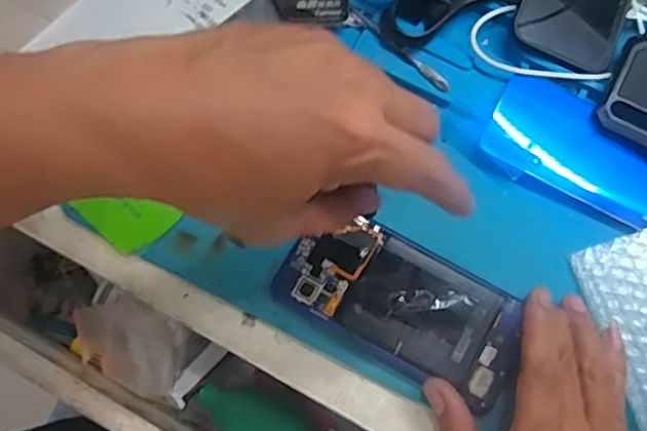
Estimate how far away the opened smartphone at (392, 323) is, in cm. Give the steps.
Edge pixels: (294, 246), (517, 370)
True size parallel to the image plane: about 15.7 cm
Size in the image = sqrt((517 - 294)^2 + (370 - 246)^2) = 255 px
Focal length: about 610 px
Distance from the camera = focal length * true size / size in the image = 610 * 15.7 / 255 = 37.6 cm
